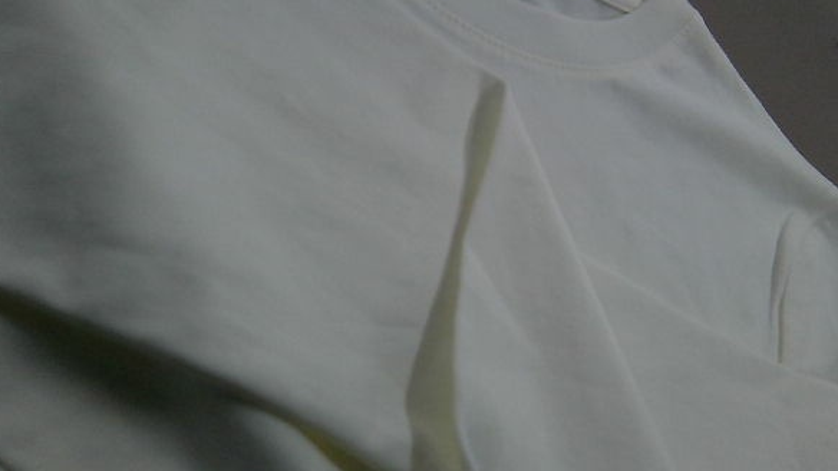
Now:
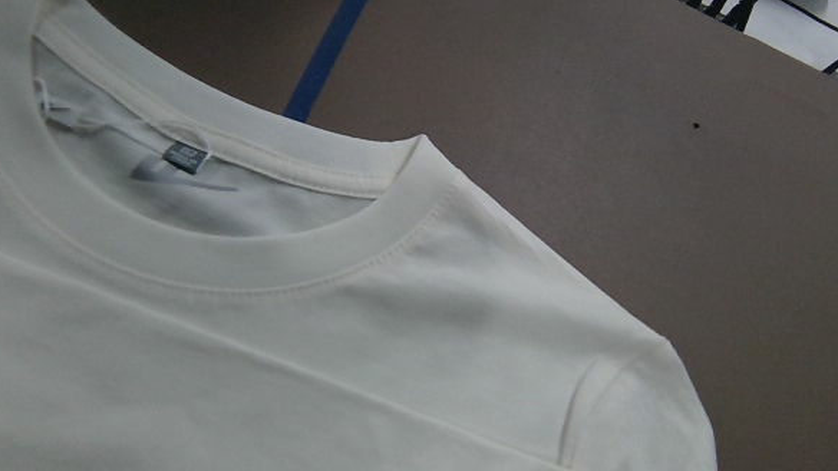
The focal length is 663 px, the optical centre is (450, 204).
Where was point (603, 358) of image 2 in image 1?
[802, 209]
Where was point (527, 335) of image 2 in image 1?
[747, 171]
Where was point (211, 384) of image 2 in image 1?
[509, 130]
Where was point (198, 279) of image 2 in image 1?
[493, 30]
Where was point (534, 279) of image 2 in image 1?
[749, 125]
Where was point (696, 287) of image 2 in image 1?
out of view
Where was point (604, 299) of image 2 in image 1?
[802, 159]
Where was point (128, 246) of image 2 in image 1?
out of view
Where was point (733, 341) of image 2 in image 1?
out of view
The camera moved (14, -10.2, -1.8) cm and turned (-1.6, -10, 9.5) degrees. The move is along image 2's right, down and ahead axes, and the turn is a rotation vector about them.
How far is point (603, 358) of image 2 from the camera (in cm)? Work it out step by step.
Same point in image 1: (802, 209)
Lens distortion: small
With the camera's turn undone = (802, 209) rotated by (1.6, 10, -9.5) degrees = (961, 114)
Shift in x = 961 − 603 = 358 px
Pixels from centre = 961 − 450 = 511 px
Depth = (focal length × move right − pixels from centre × move ahead) / shift = (663 × 14 − 511 × (-1.8)) / 358 = (9282 − (-919.8)) / 358 = 10201.8 / 358 = 28.5 cm
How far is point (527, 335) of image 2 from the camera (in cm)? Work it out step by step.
Same point in image 1: (747, 171)
Lens distortion: small
With the camera's turn undone = (747, 171) rotated by (1.6, 10, -9.5) degrees = (887, 84)
Shift in x = 887 − 527 = 360 px
Pixels from centre = 887 − 450 = 437 px
Depth = (focal length × move right − pixels from centre × move ahead) / shift = (663 × 14 − 437 × (-1.8)) / 360 = (9282 − (-786.6)) / 360 = 10068.6 / 360 = 28.0 cm
